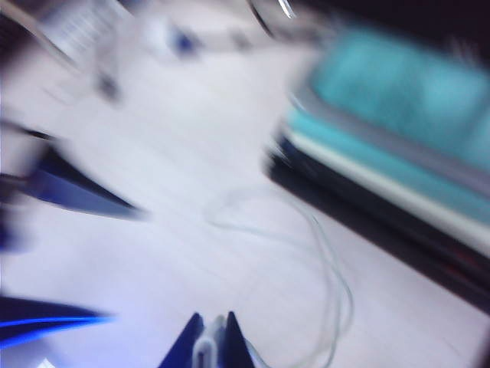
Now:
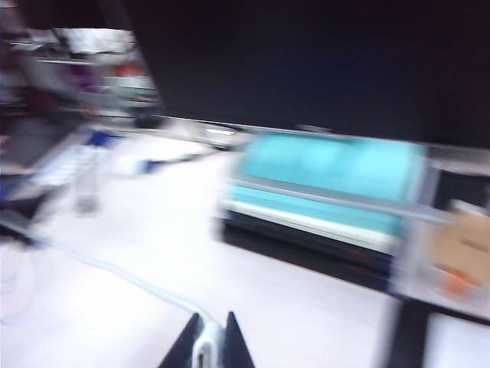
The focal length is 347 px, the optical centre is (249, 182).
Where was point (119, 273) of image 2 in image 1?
[139, 190]
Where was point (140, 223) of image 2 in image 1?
[170, 128]
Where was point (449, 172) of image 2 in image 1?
out of view
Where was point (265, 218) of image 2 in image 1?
[337, 170]
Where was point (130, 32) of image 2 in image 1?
out of view
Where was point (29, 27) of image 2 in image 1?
out of view
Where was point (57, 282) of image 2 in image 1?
hidden
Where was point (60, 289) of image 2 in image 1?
hidden
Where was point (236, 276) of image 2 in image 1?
[281, 230]
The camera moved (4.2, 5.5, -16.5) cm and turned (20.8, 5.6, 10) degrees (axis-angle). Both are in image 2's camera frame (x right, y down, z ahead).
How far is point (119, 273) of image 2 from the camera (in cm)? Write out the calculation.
In image 1: (139, 190)
Lens distortion: small
Corrected for the turn = (139, 190) rotated by (-20.8, -5.6, -10) degrees = (103, 351)
Parallax in y = 351 − 273 = 78 px
Pixels from centre = 351 − 182 = 169 px
Depth = (focal length × move down − pixels from centre × move ahead) ÷ parallax = (347 × 5.5 − 169 × (-16.5)) ÷ 78 = (1908.5 − (-2788.5)) ÷ 78 = 4697 ÷ 78 = 60.2 cm
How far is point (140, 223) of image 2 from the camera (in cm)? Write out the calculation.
In image 1: (170, 128)
Lens distortion: small
Corrected for the turn = (170, 128) rotated by (-20.8, -5.6, -10) degrees = (134, 274)
Parallax in y = 274 − 223 = 51 px
Pixels from centre = 274 − 182 = 92 px
Depth = (focal length × move down − pixels from centre × move ahead) ÷ parallax = (347 × 5.5 − 92 × (-16.5)) ÷ 51 = (1908.5 − (-1518)) ÷ 51 = 3426.5 ÷ 51 = 67.2 cm
